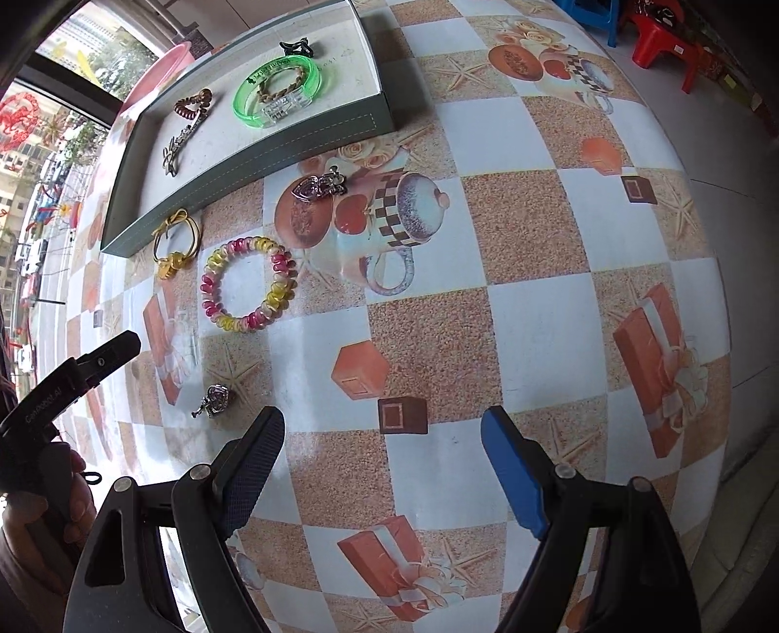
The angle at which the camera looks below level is 77 deg.
